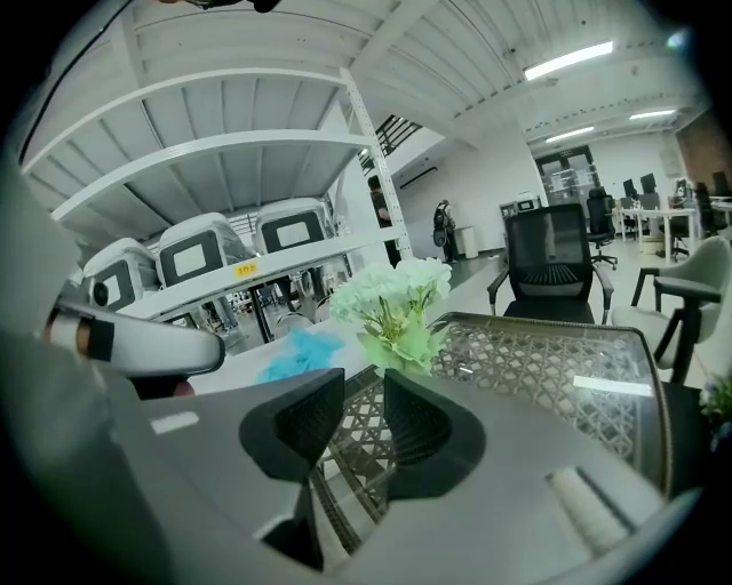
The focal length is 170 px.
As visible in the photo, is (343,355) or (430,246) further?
(430,246)

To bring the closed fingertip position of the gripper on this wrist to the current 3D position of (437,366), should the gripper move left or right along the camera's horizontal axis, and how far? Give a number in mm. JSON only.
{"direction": "right", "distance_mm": 183}

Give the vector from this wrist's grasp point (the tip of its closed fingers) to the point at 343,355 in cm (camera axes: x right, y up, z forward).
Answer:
(-8.3, -20.4, 50.7)

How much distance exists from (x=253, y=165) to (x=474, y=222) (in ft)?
13.739

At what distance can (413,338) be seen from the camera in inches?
7.09

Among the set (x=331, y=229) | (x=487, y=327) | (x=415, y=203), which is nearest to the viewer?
(x=487, y=327)

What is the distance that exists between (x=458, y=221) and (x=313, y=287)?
3.603 meters

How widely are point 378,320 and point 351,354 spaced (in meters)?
0.487

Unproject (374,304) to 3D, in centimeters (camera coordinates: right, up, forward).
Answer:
(0.6, -1.7, 16.4)

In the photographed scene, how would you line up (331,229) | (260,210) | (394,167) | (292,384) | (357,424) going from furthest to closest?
(394,167) > (331,229) > (260,210) > (357,424) > (292,384)

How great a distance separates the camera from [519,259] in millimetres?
838

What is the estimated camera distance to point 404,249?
0.708 metres

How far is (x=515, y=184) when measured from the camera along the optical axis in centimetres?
255.3

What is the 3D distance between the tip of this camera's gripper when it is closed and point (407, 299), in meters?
0.092

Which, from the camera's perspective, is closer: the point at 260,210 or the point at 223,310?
the point at 260,210

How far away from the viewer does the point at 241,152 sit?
435mm

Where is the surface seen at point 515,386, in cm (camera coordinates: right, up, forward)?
(28.9, -19.7, 25.0)

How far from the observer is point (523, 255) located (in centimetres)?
82.3

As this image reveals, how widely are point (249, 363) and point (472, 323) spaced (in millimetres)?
928

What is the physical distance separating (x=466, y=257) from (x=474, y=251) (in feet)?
0.751

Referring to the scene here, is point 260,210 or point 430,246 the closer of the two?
point 260,210

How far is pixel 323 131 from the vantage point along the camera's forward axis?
0.509m

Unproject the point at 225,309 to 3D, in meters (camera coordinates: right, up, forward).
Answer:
(-3.576, -0.567, 3.636)

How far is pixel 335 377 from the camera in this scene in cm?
9.5

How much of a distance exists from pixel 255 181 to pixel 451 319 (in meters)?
1.030

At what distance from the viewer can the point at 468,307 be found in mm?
1911

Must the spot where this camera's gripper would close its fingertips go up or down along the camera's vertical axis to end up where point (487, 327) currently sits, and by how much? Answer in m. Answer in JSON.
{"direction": "down", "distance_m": 0.075}
